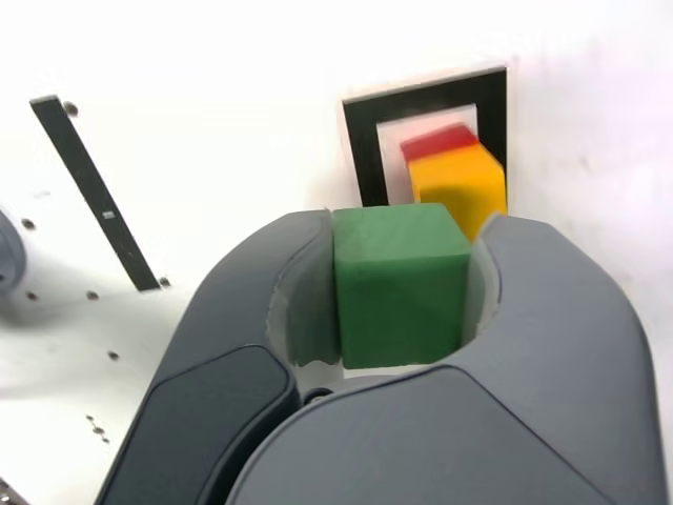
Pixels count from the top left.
Q1. I need to know which is nearer the camera, the yellow cube at pixel <462, 182> or the straight black strip at pixel <93, 190>. Use a full sentence.
A1. Comparing how far the yellow cube at pixel <462, 182> and the straight black strip at pixel <93, 190> are from the camera, the nearer is the yellow cube.

Q2. 4 inches — is the red cube at pixel <435, 141> closer than that to the camera? Write 1 for yes and 0 for no.
A2. 0

Q3. Next, the distance between the yellow cube at pixel <462, 182> and point <33, 372>. Give it in inches. Reply in plain English.
A3. Straight-line distance, the yellow cube at pixel <462, 182> to point <33, 372>: 16.2 inches.

Q4. How much further from the camera does point <35, 268> appear to be than point <346, 134> in inches? Use a full sentence.
A4. From the camera, point <35, 268> is more distant than point <346, 134> by 2.3 inches.

Q5. I need to know: is the white tabletop at pixel <232, 137> over 8 inches from the camera? Write 1 for yes and 0 for no.
A5. 1

Q6. checking depth order, point <530, 87> or point <272, 202> nearer the camera? Use a full sentence.
A6. Between point <530, 87> and point <272, 202>, the one more in the foreground is point <530, 87>.

